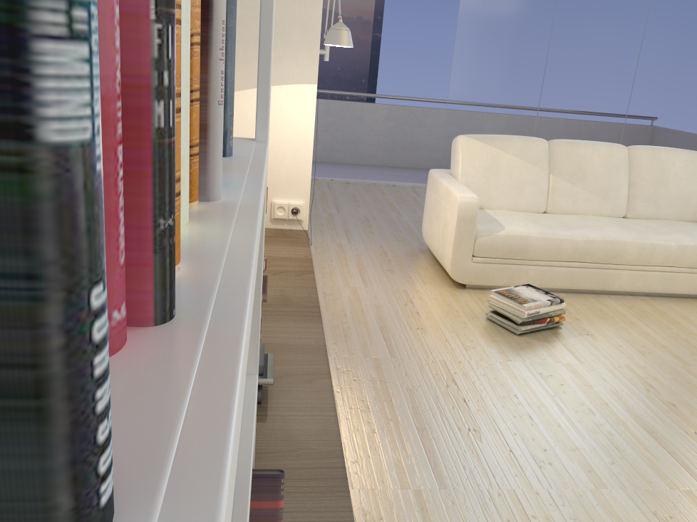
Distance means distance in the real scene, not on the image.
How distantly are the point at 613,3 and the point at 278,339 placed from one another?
5723mm

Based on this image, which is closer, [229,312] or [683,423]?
[229,312]

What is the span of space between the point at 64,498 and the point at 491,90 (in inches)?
269

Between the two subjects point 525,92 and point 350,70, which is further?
point 350,70

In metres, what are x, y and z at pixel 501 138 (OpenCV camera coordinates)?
(1.02, -0.82, 4.21)

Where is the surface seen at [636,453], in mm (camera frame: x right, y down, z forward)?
(1026, 687, 2247)

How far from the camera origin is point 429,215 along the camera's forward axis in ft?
13.9

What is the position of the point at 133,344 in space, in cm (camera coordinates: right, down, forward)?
(-11, 4, 34)

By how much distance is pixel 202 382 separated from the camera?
12.0 inches

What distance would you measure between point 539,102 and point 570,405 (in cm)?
483

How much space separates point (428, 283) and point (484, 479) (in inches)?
74.3

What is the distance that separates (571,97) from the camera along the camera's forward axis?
21.9 feet

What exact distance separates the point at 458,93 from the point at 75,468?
6.72m

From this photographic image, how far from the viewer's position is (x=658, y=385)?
278 cm

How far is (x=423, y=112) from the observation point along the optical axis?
7.66 meters

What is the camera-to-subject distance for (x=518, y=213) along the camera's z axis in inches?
163

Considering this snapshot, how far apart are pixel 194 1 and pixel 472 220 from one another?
3188 millimetres

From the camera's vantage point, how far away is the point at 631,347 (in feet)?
10.3

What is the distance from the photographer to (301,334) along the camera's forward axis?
259 centimetres

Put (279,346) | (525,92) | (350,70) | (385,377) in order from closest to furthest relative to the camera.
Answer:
1. (279,346)
2. (385,377)
3. (525,92)
4. (350,70)

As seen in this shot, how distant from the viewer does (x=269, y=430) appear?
1.91m

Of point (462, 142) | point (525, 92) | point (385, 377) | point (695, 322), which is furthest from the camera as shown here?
point (525, 92)

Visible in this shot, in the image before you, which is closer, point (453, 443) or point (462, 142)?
point (453, 443)
